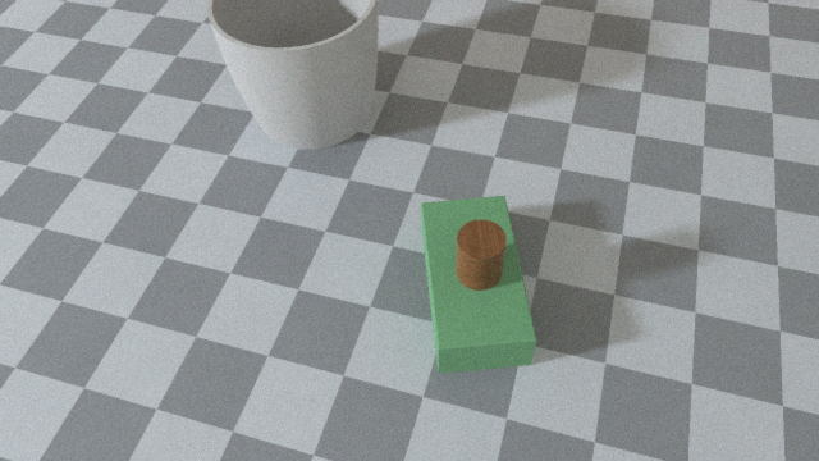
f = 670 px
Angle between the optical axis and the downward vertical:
37°
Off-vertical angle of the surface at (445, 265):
90°
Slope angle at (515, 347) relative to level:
88°
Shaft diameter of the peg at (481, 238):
18 millimetres
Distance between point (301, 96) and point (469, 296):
120 millimetres
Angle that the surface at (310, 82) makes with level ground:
86°
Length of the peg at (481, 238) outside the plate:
22 millimetres
